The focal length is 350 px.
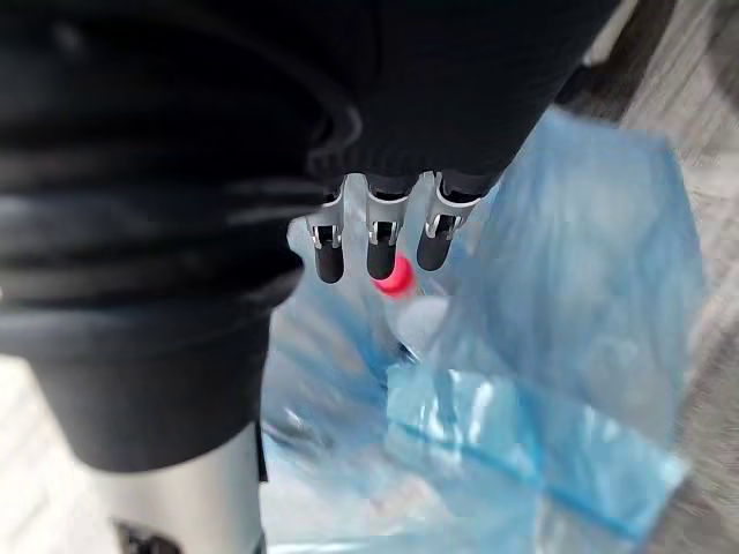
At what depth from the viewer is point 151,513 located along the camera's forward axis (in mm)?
70

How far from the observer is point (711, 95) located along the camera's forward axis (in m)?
0.405

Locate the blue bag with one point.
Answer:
(576, 289)

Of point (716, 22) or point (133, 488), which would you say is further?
point (716, 22)

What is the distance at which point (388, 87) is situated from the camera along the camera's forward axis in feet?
0.194

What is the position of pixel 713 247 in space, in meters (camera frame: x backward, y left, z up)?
(-0.332, -0.345, 0.043)

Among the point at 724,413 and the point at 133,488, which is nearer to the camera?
the point at 133,488

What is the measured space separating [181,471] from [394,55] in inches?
3.29

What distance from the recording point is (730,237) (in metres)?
0.331

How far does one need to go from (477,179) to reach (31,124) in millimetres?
92

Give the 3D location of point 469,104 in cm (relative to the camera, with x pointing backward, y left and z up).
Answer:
(-6.5, -2.1, 3.5)

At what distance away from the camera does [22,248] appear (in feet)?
0.145

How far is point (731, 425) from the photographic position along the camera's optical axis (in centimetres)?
27.3

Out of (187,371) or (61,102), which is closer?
(61,102)

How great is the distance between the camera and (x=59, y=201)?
0.143 feet

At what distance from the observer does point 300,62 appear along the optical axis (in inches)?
1.93

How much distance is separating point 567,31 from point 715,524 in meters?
0.375

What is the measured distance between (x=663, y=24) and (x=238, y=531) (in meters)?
0.750
